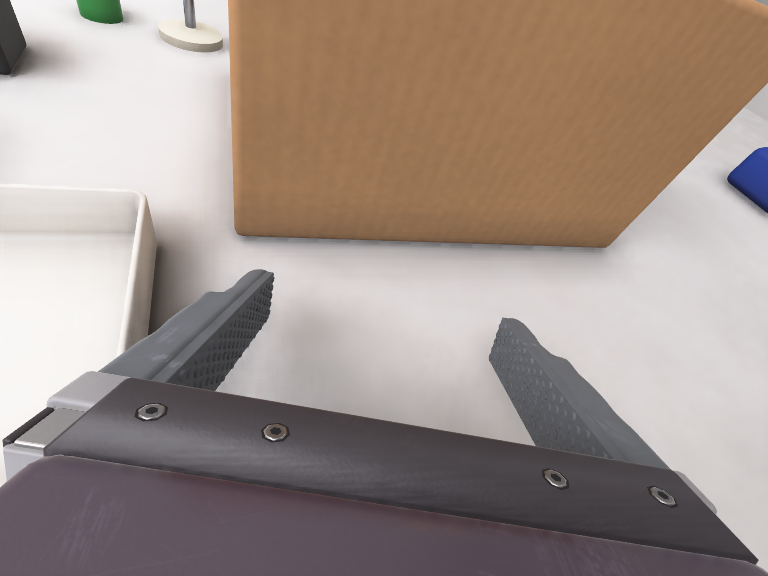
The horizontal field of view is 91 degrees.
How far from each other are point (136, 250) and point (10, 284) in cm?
6.6

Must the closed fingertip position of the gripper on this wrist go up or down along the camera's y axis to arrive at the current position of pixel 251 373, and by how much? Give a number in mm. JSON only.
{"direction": "down", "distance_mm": 27}

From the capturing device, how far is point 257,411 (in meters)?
0.069

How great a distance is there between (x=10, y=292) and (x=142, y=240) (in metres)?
0.064

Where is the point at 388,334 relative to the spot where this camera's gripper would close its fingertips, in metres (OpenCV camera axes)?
(0.002, 0.013, 0.036)

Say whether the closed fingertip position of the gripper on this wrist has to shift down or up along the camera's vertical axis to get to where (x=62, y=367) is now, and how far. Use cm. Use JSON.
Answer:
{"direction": "down", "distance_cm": 1.9}

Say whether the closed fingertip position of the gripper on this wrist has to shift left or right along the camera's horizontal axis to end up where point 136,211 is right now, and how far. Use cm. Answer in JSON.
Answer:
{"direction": "left", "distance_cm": 13.2}

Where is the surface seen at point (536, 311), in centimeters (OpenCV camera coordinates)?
(10.8, 1.7, 26.9)

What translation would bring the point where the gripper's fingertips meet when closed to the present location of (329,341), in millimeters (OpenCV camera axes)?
(-31, 15, 22)

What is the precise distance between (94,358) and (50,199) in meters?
0.083

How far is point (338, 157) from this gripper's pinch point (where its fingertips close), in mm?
93

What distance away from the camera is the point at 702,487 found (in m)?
0.212

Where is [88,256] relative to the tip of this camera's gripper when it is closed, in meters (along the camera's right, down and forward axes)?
(-0.155, -0.031, 0.013)

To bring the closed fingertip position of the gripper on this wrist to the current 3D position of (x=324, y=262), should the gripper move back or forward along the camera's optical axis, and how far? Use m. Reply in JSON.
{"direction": "forward", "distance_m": 0.059}

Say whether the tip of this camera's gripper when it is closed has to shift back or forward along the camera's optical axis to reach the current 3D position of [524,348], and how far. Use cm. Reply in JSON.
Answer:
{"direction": "back", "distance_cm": 3.0}

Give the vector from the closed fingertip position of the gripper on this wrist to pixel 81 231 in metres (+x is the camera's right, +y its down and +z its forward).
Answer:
(-0.161, -0.044, 0.016)

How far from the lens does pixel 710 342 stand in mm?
301

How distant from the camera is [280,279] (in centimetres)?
22.6

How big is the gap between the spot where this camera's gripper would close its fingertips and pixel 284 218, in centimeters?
9.7

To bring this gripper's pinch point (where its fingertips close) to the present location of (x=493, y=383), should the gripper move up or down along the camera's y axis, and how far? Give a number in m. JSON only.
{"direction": "down", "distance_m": 0.041}
